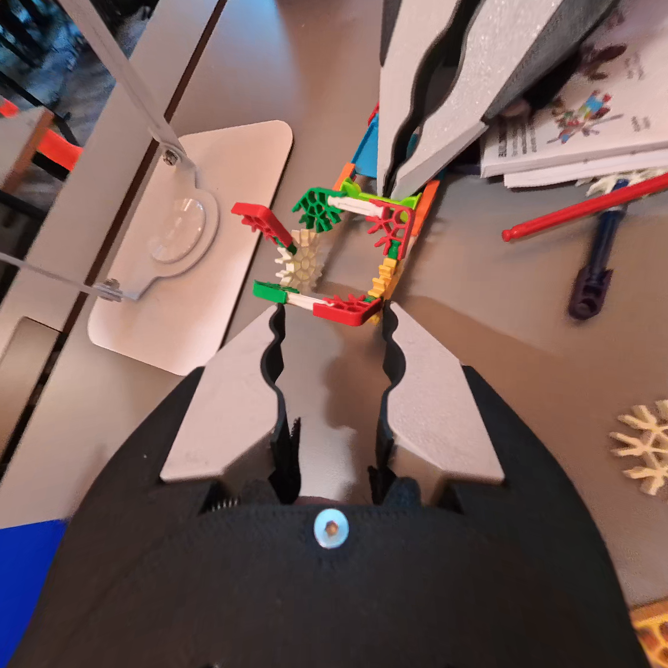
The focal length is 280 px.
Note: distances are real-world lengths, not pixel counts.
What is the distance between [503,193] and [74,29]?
551.9cm

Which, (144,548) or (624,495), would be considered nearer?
(144,548)

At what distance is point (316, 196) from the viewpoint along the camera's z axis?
0.16 meters

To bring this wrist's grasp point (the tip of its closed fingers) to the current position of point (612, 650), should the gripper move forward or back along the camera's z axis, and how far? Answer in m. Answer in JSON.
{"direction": "back", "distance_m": 0.112}

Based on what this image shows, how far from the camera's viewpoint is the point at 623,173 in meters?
0.13

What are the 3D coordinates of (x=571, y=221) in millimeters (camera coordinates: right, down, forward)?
(118, -56, 139)

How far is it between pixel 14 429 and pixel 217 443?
35.4cm

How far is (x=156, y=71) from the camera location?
36.6 cm

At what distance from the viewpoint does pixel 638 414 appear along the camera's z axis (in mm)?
110

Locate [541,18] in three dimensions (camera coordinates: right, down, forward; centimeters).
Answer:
(7.4, -11.3, 10.0)

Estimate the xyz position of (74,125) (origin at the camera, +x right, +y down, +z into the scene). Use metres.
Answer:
(-2.533, -2.043, 2.741)

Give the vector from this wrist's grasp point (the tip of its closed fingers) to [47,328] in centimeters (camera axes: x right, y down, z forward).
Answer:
(-30.5, 1.0, 14.6)

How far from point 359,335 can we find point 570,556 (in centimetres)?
12.5

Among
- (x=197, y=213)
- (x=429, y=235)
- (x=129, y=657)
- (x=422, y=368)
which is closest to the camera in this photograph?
(x=129, y=657)

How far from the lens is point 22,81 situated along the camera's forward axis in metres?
3.57

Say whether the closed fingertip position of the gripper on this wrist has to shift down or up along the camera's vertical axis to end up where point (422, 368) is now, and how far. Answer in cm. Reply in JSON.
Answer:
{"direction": "down", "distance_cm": 2.7}

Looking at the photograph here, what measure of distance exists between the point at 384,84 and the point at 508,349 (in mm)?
144

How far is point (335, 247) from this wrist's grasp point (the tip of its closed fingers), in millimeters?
56

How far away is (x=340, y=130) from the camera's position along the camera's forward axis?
21.5 cm

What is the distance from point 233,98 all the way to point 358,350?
11.69 inches

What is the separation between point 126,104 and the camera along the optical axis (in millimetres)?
374

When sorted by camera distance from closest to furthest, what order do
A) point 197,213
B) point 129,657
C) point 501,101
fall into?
point 129,657, point 501,101, point 197,213

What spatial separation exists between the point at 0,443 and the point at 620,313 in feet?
1.60

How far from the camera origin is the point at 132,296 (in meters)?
0.24

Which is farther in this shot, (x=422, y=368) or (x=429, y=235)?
(x=429, y=235)

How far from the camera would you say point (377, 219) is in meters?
0.14
